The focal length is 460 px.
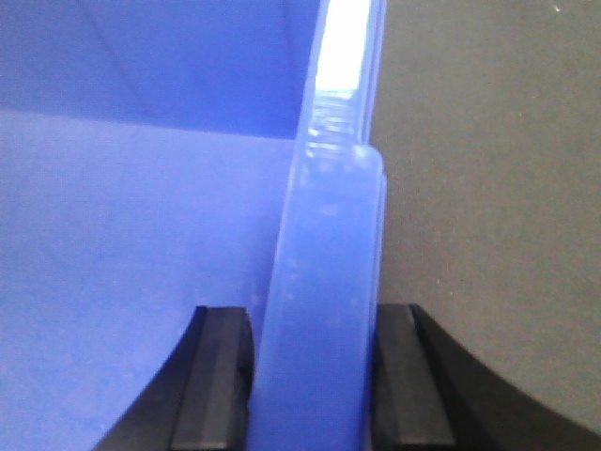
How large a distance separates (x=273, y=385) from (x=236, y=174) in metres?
0.224

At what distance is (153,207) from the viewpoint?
0.297 metres

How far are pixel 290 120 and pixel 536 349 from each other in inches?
12.37

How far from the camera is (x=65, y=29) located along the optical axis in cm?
24.1

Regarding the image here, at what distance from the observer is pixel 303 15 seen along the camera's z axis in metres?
0.218

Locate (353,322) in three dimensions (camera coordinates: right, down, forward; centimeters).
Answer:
(1.1, 2.3, 9.5)

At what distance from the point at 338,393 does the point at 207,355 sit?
27 mm

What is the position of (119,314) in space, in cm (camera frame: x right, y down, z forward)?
(-10.4, 6.0, 27.3)

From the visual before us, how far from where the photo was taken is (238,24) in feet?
0.749

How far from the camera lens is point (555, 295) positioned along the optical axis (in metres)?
0.450

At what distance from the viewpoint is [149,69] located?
0.265m

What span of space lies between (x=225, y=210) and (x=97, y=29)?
123 millimetres

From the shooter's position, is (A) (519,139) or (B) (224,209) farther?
(A) (519,139)

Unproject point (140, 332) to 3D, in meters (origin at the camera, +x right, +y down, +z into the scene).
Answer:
(-0.091, 0.070, 0.269)

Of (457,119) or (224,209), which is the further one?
(457,119)

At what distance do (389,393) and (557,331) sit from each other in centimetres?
41.9

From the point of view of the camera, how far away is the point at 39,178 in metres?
0.308

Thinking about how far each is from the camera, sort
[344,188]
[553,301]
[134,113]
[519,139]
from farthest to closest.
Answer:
1. [519,139]
2. [553,301]
3. [134,113]
4. [344,188]

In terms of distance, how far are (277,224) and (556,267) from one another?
0.320m

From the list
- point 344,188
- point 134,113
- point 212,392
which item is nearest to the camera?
point 212,392

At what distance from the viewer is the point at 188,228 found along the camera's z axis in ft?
0.954

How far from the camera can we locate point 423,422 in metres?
0.079
